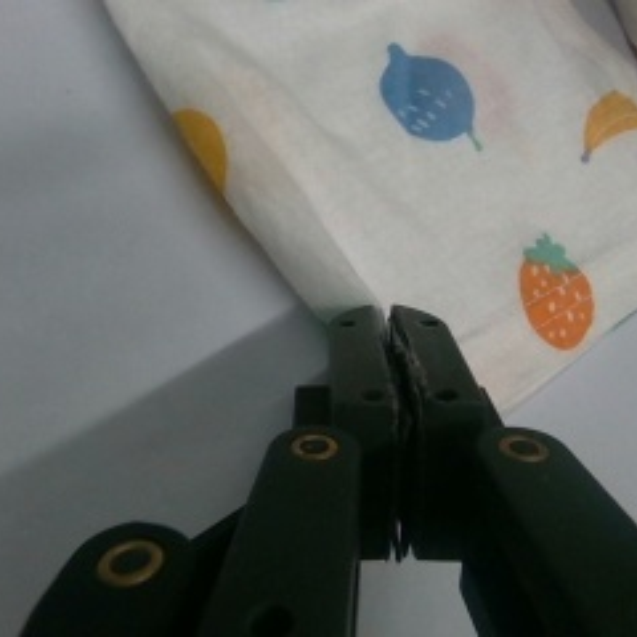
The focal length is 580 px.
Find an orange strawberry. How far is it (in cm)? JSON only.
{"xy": [556, 295], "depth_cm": 14.4}
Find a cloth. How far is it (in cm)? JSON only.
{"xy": [449, 176], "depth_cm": 14.3}
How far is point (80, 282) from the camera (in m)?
0.101
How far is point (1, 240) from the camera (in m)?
0.097
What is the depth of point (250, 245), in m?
0.115
